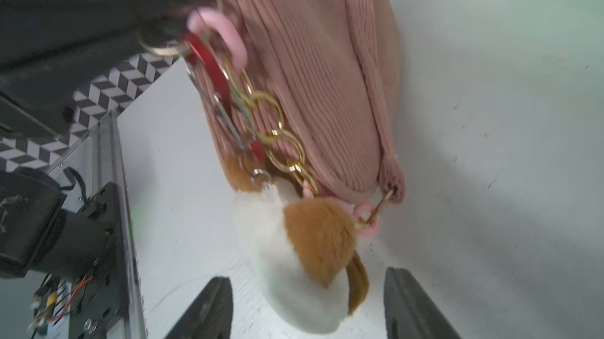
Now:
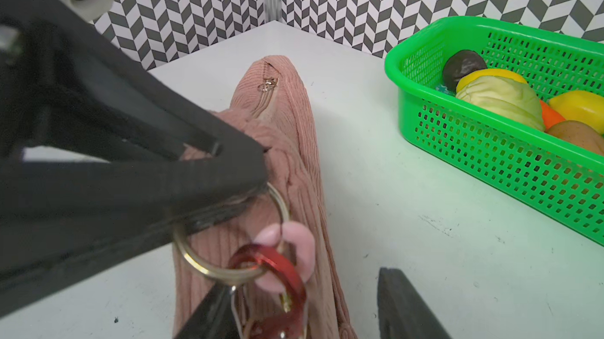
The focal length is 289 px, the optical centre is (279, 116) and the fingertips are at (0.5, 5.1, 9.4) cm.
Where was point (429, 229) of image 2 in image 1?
[553, 71]
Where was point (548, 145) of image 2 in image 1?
out of view
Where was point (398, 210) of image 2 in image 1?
[509, 56]
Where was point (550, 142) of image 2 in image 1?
out of view
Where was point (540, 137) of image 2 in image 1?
out of view
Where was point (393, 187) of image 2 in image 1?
[507, 32]
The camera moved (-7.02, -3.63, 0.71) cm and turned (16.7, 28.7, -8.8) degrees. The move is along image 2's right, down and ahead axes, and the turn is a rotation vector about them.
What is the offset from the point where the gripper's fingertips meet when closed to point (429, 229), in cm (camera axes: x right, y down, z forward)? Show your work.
In image 1: (553, 71)
Lens distortion: small
With the camera's turn undone = (553, 71) rotated by (-16.7, -28.7, 8.8) degrees = (354, 181)
Disparity in x = 354 - 429 = -75 px
Pixels from centre = 354 - 279 = 75 px
Depth = (focal length * move right - pixels from centre * move ahead) / disparity = (289 * (-7.02) - 75 * 0.71) / (-75) = (-2028.78 - 53.25) / (-75) = -2082.03 / (-75) = 27.8 cm
Right of the camera: about 14.4 cm
Down from the camera: about 10.1 cm
Offset = (right, down, depth) - fingertips = (14.4, 10.1, 27.8) - (0.5, 5.1, 9.4) = (13.9, 5.0, 18.4) cm
Would the fingertips close on that exact spot? no
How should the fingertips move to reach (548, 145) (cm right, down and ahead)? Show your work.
In image 1: out of view, so can't triangulate
Depth: about 23.8 cm
Right of the camera: about 22.2 cm
Down from the camera: about 2.2 cm
Offset = (right, down, depth) - fingertips = (22.2, 2.2, 23.8) - (0.5, 5.1, 9.4) = (21.7, -2.9, 14.4) cm
Would the fingertips close on that exact spot? no
